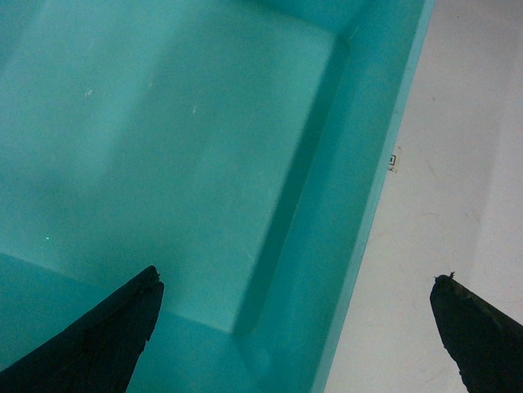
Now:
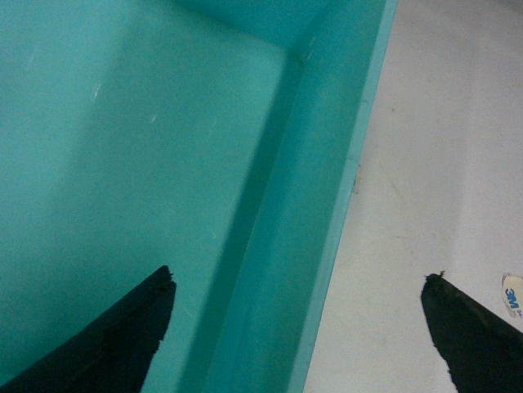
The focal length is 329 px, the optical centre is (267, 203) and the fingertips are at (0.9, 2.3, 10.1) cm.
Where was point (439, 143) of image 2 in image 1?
[475, 130]
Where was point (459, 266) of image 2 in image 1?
[489, 244]
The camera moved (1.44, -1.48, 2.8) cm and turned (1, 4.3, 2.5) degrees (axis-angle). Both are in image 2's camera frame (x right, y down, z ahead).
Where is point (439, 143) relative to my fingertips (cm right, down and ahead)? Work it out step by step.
In image 1: (475, 130)
Lens distortion: small
Without the rotation = (475, 130) rotated by (-1, -4.3, -2.5) degrees = (438, 131)
Parallax in y = 131 - 143 = -12 px
Pixels from centre = 131 - 203 = -72 px
Depth = (focal length × move down - pixels from centre × move ahead) / parallax = (329 × (-1.48) - (-72) × 2.8) / (-12) = (-486.92 - (-201.6)) / (-12) = -285.32 / (-12) = 23.8 cm
Right of the camera = (x - centre x) × depth / focal length = (439 - 267) × 23.8 / 329 = 12.4 cm
Down from the camera = (y - centre y) × depth / focal length = (143 - 203) × 23.8 / 329 = -4.3 cm
From the fingertips = (right, down, depth) - fingertips = (12.4, -4.3, 23.8) - (0.9, 2.3, 10.1) = (11.5, -6.6, 13.7) cm
Between the fingers? no
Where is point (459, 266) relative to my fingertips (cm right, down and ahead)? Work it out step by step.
In image 1: (489, 244)
Lens distortion: small
Without the rotation = (489, 244) rotated by (-1, -4.3, -2.5) degrees = (457, 239)
Parallax in y = 239 - 266 = -27 px
Pixels from centre = 239 - 203 = 36 px
Depth = (focal length × move down - pixels from centre × move ahead) / parallax = (329 × (-1.48) - 36 × 2.8) / (-27) = (-486.92 - 100.8) / (-27) = -587.72 / (-27) = 21.8 cm
Right of the camera = (x - centre x) × depth / focal length = (459 - 267) × 21.8 / 329 = 12.7 cm
Down from the camera = (y - centre y) × depth / focal length = (266 - 203) × 21.8 / 329 = 4.2 cm
From the fingertips = (right, down, depth) - fingertips = (12.7, 4.2, 21.8) - (0.9, 2.3, 10.1) = (11.8, 1.9, 11.7) cm
Between the fingers? no
